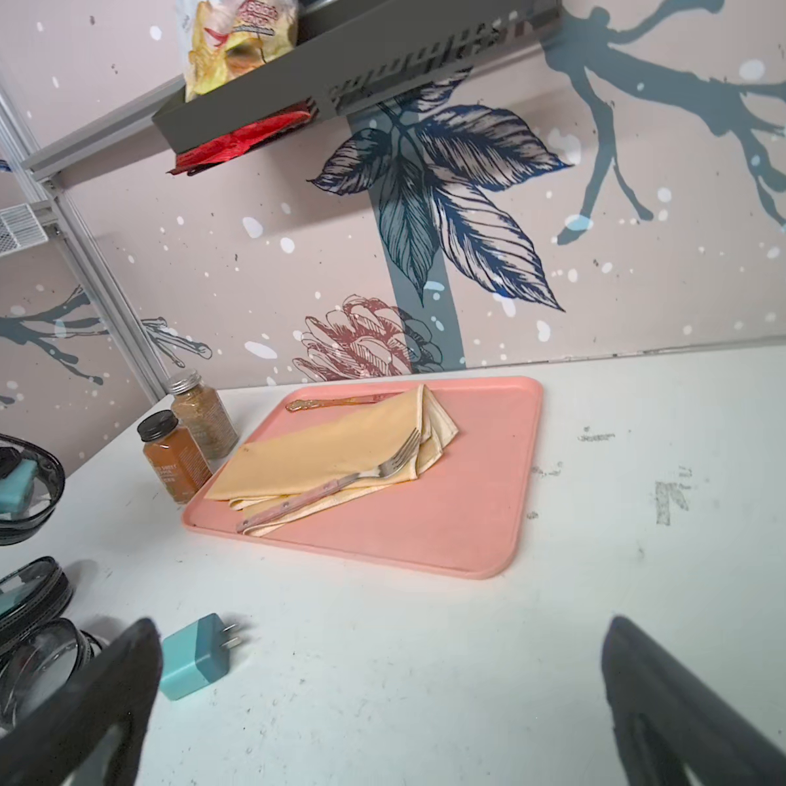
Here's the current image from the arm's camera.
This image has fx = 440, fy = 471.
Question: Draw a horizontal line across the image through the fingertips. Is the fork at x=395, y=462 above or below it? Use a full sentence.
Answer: In the image, the fork at x=395, y=462 is above the fingertips.

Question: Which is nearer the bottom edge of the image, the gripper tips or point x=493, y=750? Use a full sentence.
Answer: Point x=493, y=750 is closer to the bottom edge than the gripper tips.

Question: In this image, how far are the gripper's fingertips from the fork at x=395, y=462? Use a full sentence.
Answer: Measured from the fingertips, the fork at x=395, y=462 is 0.381 metres away.

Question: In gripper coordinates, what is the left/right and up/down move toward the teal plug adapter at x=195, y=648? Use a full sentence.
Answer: The gripper should go 0.145 metres to the left and 0.230 metres down.

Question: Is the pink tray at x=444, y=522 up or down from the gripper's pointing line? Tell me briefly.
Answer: Shift down.

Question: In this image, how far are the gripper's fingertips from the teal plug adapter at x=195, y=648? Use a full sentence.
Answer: Measured from the fingertips, the teal plug adapter at x=195, y=648 is 0.313 metres away.

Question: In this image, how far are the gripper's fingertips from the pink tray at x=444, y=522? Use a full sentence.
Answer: Measured from the fingertips, the pink tray at x=444, y=522 is 0.318 metres away.

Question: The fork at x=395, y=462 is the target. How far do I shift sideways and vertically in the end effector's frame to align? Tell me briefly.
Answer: Go 0.013 metres to the right and 0.191 metres down.

